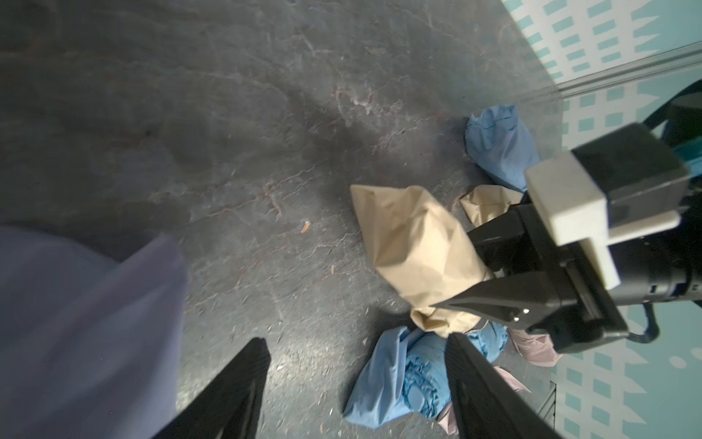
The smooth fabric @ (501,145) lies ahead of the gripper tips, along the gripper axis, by 8.7in.
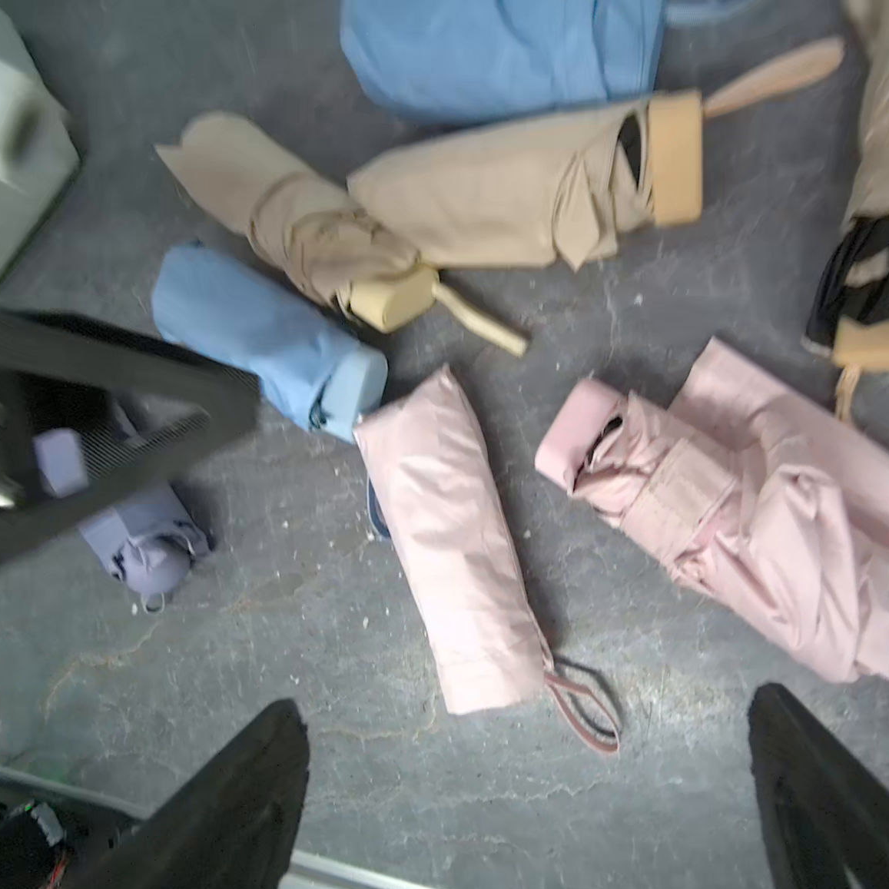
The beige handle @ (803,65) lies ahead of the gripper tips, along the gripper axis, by 8.1in.
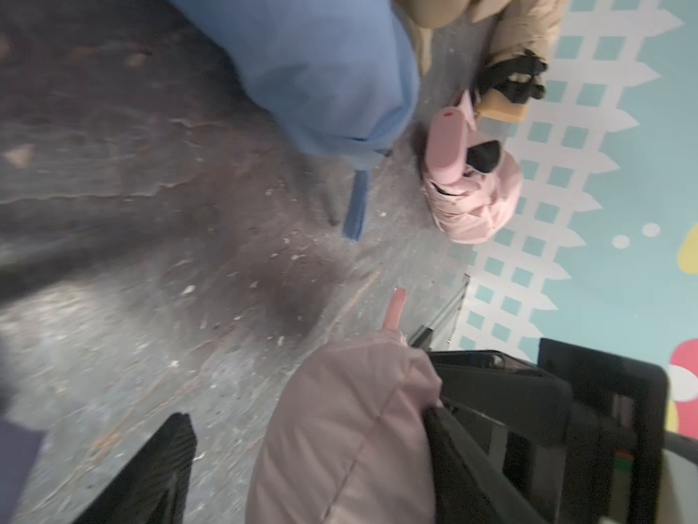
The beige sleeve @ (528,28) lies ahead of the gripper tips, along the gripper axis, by 12.5in.
